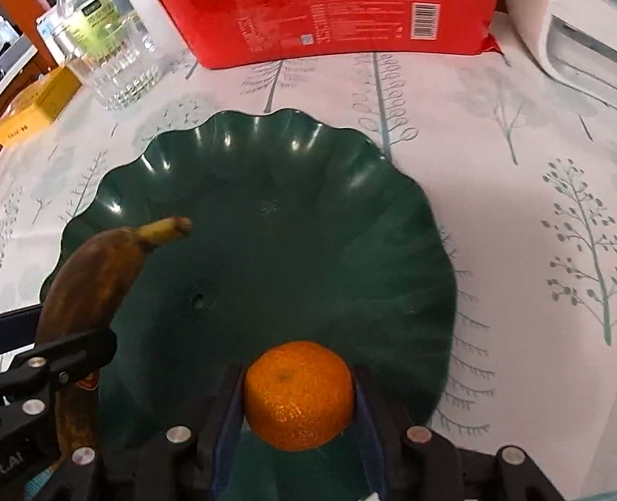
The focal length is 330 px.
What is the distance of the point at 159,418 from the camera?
5.50 inches

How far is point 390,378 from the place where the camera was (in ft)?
0.402

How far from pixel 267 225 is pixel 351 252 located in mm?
49

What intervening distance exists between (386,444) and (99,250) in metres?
0.138

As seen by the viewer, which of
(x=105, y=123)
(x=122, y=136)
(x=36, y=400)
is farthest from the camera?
(x=105, y=123)

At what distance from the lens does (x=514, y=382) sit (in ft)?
0.419

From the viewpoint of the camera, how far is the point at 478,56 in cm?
23.9

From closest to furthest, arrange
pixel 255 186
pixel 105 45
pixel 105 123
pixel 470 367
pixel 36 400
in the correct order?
pixel 36 400 < pixel 470 367 < pixel 255 186 < pixel 105 123 < pixel 105 45

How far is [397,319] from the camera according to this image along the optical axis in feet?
0.439

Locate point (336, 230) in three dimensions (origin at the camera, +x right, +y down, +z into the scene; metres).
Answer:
(0.014, -0.011, 0.167)

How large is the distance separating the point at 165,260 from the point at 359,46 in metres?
0.239

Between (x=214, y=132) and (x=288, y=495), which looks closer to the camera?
(x=288, y=495)

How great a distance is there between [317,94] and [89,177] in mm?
214

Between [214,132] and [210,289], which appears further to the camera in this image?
[214,132]

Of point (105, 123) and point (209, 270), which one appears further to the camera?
point (105, 123)

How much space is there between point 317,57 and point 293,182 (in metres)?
0.159

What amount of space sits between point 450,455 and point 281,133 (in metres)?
0.182

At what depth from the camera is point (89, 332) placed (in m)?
0.111

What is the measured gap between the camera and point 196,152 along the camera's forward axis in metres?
0.200

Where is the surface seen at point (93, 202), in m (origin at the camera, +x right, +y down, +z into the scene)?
(-0.151, -0.038, 0.193)

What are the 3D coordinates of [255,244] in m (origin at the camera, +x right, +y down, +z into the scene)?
(-0.028, -0.003, 0.173)

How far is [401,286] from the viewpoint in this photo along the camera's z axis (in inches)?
5.48

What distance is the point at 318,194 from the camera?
0.582 ft
